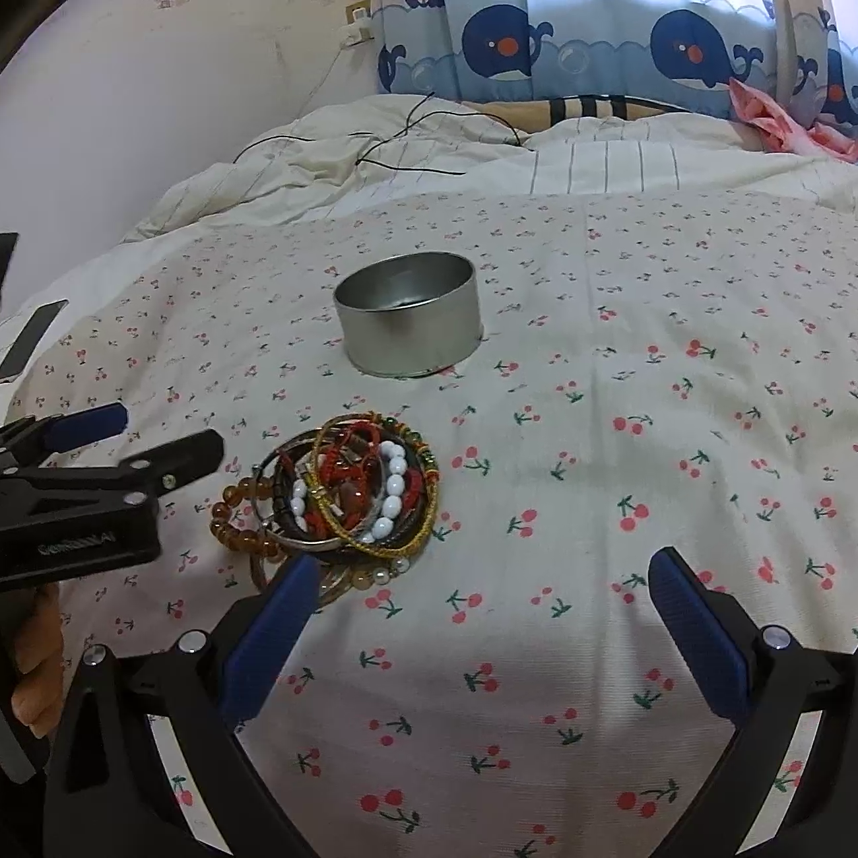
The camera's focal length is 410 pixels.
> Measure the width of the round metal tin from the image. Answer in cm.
approximately 8.9 cm
